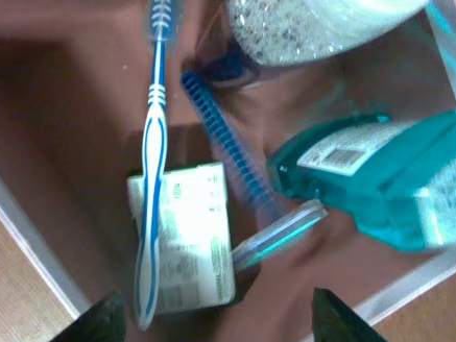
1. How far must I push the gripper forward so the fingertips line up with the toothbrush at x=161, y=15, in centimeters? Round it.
16 centimeters
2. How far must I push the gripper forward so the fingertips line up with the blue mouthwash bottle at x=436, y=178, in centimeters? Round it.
2 centimeters
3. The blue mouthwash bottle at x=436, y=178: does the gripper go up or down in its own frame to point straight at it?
up
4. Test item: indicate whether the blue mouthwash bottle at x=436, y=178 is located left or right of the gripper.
right
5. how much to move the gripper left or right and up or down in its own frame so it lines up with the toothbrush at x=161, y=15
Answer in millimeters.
31 millimeters to the left, 81 millimeters up
